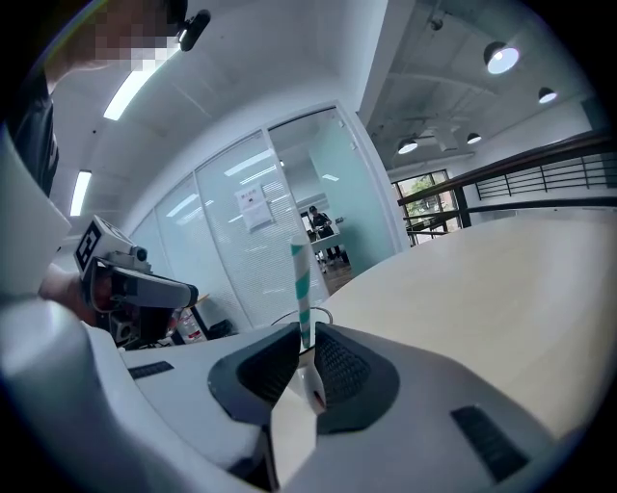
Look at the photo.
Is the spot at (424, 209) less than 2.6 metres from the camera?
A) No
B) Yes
A)
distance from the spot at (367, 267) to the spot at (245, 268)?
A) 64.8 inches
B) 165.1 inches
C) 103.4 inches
A)
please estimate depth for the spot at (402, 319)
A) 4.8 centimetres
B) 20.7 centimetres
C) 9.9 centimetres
B)
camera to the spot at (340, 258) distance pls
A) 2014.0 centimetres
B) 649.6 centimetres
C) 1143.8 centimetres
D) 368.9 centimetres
D)
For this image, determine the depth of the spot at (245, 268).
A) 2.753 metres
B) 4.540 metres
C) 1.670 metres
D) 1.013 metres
C)
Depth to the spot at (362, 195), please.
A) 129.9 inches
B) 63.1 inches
B)
